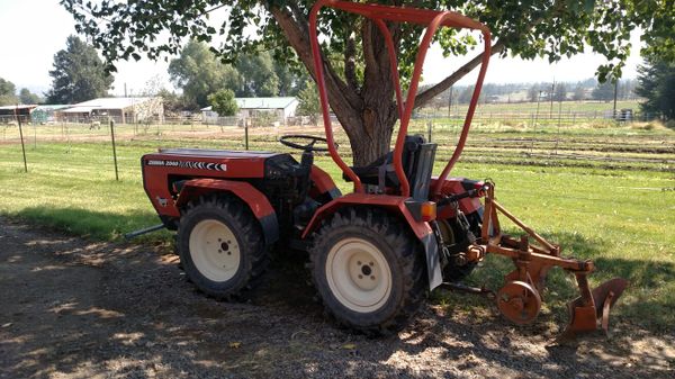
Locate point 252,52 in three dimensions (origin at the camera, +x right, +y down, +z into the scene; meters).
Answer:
(-1.33, -2.15, 9.13)

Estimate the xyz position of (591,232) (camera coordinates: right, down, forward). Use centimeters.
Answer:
(353, 59, 810)

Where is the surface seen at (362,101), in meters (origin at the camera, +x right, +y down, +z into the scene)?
(0.29, -1.01, 6.71)

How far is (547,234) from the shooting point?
7.63 m

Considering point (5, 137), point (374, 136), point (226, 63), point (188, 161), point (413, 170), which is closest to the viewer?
point (413, 170)

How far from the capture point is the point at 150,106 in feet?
198

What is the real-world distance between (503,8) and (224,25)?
13.5ft

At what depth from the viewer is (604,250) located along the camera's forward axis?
6699 millimetres

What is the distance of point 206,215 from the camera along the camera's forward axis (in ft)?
16.4

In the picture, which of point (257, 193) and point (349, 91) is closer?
point (257, 193)

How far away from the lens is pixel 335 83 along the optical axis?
664 cm

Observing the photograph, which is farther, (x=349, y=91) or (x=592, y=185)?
(x=592, y=185)

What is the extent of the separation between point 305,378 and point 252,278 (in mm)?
1381

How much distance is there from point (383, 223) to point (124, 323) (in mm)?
2203

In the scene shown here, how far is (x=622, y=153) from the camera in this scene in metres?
22.8

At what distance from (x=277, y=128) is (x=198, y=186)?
48.5 meters

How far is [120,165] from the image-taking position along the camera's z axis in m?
18.0

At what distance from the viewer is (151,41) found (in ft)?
22.5

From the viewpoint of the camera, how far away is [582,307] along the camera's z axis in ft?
13.1

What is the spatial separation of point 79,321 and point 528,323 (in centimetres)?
344

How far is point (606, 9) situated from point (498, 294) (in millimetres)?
4245

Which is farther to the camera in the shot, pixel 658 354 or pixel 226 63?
pixel 226 63

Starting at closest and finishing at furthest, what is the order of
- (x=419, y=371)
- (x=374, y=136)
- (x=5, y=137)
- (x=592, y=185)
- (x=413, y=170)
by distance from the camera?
(x=419, y=371) → (x=413, y=170) → (x=374, y=136) → (x=592, y=185) → (x=5, y=137)
